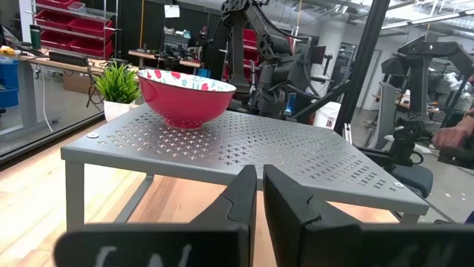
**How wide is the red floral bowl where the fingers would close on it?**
9.1 cm

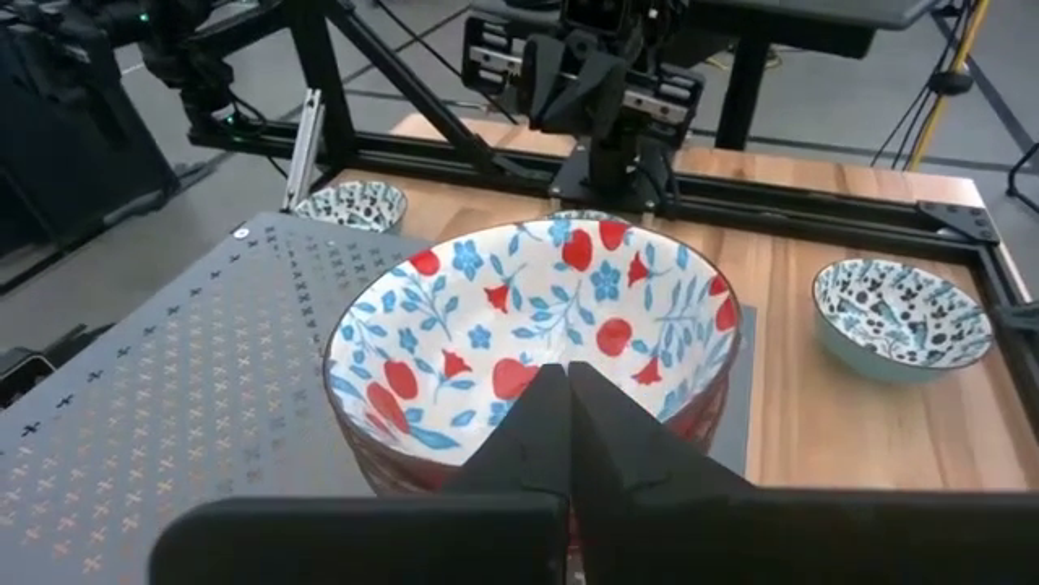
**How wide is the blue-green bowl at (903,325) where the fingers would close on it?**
11.9 cm

